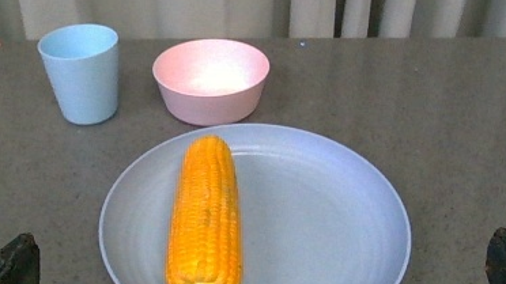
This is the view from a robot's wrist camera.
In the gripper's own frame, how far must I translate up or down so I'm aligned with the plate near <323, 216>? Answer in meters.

Move the gripper 0.206 meters down.

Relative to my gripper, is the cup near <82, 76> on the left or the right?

left

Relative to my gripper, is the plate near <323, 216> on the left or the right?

right

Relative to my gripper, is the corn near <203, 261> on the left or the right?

left

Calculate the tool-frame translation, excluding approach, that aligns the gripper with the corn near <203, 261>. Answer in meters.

Move the gripper 0.017 meters left and 0.173 meters down.

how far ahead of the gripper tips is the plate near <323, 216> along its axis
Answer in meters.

0.256 meters ahead.

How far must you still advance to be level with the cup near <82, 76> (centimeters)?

Something like 38.2 centimeters.

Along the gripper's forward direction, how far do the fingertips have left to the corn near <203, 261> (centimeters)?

17.3 centimeters along the approach axis.

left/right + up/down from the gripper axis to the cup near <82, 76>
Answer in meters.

The in-plane displacement from the gripper axis to the cup near <82, 76> amounts to 0.134 meters left and 0.144 meters down.

